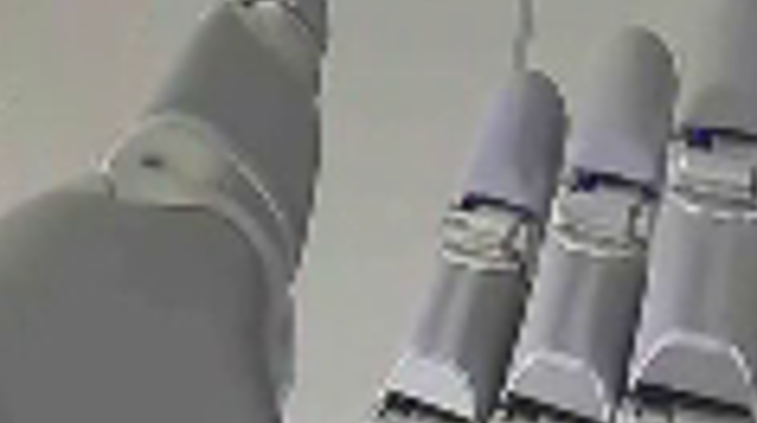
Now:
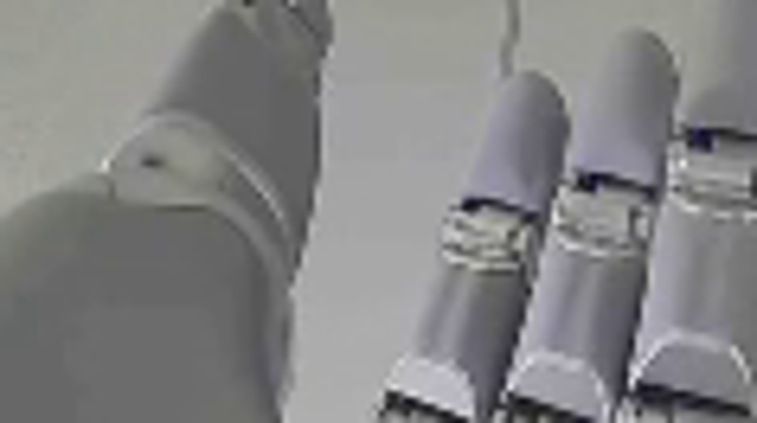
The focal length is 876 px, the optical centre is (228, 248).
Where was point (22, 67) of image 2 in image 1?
[39, 37]
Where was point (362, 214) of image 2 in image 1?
[377, 184]
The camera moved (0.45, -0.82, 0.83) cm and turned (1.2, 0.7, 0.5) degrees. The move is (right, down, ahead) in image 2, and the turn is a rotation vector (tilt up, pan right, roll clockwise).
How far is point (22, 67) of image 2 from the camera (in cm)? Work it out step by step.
Same point in image 1: (39, 37)
Lens distortion: too large to triangulate
Depth by eye ~ 124.1 cm
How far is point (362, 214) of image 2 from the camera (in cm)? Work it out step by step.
Same point in image 1: (377, 184)
Lens distortion: too large to triangulate
Depth by eye ~ 97.0 cm
